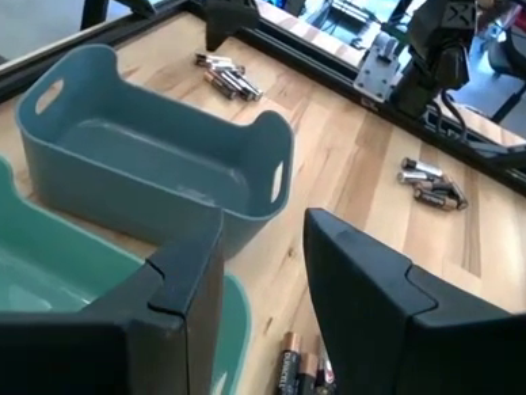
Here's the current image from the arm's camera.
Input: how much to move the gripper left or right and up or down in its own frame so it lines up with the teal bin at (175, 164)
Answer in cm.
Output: Aligning the claw with the teal bin at (175, 164) in the tool frame takes 6.0 centimeters to the left and 9.9 centimeters down.
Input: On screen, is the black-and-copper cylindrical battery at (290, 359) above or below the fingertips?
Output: In the 2D image, the black-and-copper cylindrical battery at (290, 359) is below the fingertips.
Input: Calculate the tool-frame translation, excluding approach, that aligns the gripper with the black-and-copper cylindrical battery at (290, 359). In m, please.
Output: The gripper should go 0.035 meters to the right and 0.185 meters down.
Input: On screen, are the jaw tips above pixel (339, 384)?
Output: Yes.
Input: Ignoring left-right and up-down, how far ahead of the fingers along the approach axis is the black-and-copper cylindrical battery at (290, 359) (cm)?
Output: 14.4 centimeters ahead.
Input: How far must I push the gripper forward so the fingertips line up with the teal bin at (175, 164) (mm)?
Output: Roughly 300 millimeters ahead of the tips.
